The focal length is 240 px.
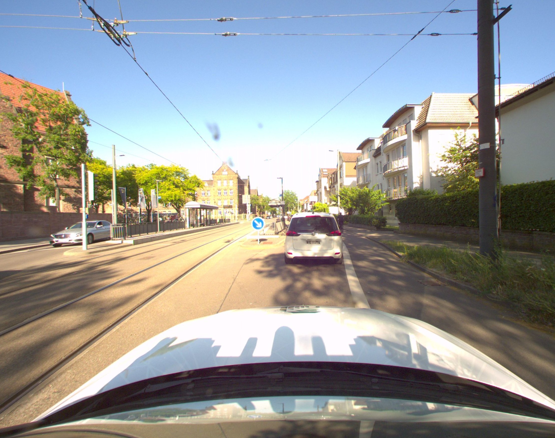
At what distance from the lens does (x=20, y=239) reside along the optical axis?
19.8 m

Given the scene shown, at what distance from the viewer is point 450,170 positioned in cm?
1618

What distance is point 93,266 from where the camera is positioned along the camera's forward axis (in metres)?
8.80

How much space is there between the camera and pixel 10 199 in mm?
30214

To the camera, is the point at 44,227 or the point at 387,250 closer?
the point at 387,250

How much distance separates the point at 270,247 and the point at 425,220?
8.52 meters

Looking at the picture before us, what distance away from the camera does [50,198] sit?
103 ft

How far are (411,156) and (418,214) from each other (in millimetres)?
10452

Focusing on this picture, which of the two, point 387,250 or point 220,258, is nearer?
point 220,258

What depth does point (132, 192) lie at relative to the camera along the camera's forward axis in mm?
51630

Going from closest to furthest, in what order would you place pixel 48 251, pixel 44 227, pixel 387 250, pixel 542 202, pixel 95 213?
pixel 542 202
pixel 387 250
pixel 48 251
pixel 44 227
pixel 95 213

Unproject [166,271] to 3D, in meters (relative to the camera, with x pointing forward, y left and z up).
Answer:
(7.26, 3.13, -1.47)

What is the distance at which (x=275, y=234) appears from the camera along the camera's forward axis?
592 inches

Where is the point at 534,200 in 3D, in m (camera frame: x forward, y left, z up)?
(6.80, -7.89, 0.57)

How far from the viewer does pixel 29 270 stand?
8.57 metres

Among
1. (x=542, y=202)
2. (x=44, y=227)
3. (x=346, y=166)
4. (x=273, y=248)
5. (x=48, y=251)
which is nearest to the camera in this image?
(x=542, y=202)

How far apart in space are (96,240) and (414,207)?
1973 cm

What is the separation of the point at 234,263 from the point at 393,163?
21.1 metres

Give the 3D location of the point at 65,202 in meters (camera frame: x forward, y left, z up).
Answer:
(34.87, 28.04, 2.25)

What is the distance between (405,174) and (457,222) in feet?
45.7

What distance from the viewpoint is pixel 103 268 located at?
821 cm

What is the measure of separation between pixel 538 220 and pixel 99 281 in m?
12.5
